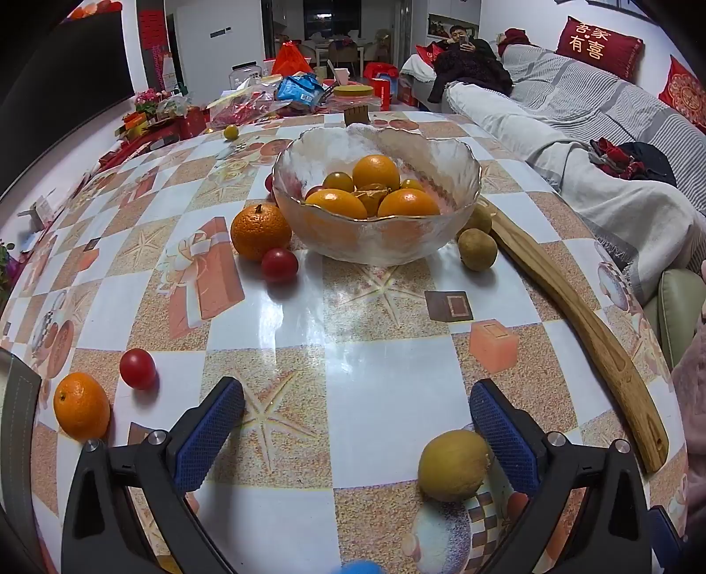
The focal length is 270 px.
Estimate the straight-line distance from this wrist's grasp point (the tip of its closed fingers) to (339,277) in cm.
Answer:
5.3

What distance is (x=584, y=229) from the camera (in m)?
0.176

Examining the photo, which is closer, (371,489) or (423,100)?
(371,489)

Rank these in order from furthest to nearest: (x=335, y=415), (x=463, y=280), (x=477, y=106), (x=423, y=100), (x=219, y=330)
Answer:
(x=423, y=100) → (x=477, y=106) → (x=463, y=280) → (x=219, y=330) → (x=335, y=415)

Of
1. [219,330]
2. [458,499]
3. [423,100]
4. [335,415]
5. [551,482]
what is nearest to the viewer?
[551,482]

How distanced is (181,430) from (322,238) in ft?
0.334

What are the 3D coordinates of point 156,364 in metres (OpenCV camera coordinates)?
(-0.109, 0.034, 0.117)

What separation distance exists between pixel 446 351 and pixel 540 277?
84 millimetres

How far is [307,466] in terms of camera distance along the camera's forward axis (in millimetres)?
94

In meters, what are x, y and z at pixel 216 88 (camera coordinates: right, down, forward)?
(-1.651, -2.525, 2.164)

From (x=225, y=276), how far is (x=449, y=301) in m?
0.132

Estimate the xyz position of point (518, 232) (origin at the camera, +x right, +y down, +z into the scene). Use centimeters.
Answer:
(11.6, -4.9, 16.5)

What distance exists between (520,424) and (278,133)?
0.383 m

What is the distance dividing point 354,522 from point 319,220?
0.414 ft

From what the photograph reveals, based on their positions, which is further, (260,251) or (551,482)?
(260,251)

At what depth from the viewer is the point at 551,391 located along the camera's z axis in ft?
0.357

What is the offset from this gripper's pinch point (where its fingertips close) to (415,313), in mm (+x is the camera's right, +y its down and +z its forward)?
(31, -29, 8)

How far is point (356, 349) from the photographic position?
126mm

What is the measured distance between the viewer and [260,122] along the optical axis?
1.131ft

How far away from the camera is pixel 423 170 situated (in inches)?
7.49

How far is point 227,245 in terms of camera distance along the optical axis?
16.8 cm

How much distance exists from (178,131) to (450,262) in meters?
2.681

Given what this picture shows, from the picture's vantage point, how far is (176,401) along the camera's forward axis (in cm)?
10.6

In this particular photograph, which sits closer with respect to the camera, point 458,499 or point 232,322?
point 458,499

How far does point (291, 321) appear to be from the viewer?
0.135m

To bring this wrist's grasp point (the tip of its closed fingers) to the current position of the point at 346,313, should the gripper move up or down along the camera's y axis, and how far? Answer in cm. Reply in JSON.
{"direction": "up", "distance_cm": 2.9}

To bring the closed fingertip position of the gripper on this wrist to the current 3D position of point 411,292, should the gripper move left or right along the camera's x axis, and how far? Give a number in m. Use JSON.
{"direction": "right", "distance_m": 0.031}
